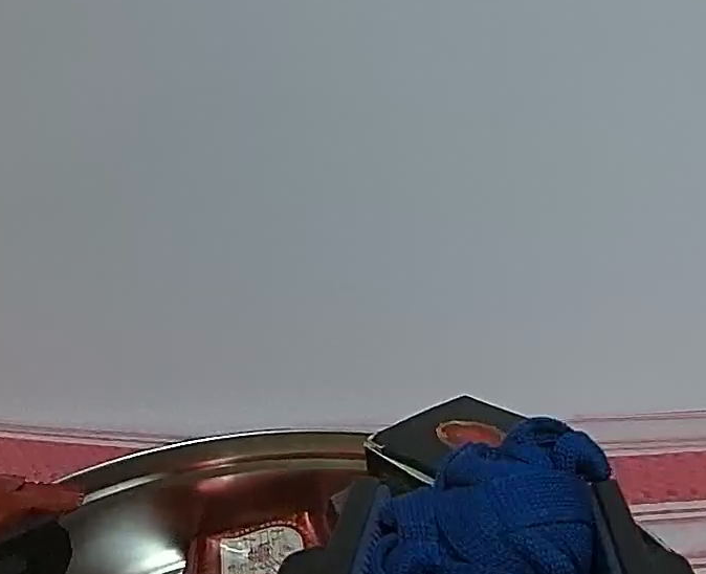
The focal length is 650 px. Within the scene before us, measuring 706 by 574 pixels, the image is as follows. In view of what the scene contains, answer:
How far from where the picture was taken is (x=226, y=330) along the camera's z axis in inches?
16.72

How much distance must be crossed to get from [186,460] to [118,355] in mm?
198

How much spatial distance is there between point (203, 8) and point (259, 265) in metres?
0.166

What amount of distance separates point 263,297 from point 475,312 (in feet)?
0.444

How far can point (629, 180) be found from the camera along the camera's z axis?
36.1 cm

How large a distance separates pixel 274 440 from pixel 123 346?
20.8cm

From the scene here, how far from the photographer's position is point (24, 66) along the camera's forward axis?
0.392 metres

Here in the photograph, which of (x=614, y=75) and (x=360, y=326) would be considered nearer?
(x=614, y=75)

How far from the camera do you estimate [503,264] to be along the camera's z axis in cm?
38.7

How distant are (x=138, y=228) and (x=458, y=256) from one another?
0.688ft

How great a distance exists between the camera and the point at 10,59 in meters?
0.392

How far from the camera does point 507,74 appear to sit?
13.91 inches

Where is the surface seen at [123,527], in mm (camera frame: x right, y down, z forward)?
(-105, 102, 258)

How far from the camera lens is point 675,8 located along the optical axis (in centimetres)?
32.6

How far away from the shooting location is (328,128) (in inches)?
14.85

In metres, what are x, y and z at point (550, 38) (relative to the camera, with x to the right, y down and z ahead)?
(0.110, -0.147, 0.343)

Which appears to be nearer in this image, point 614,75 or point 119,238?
point 614,75

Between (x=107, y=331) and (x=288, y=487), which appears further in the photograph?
(x=107, y=331)

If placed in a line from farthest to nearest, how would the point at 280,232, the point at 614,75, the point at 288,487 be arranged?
the point at 280,232 → the point at 614,75 → the point at 288,487

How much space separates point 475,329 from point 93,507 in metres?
0.251

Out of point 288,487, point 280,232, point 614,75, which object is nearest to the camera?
point 288,487

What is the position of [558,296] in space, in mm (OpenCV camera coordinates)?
(128, 6, 388)

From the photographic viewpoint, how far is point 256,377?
1.416 ft
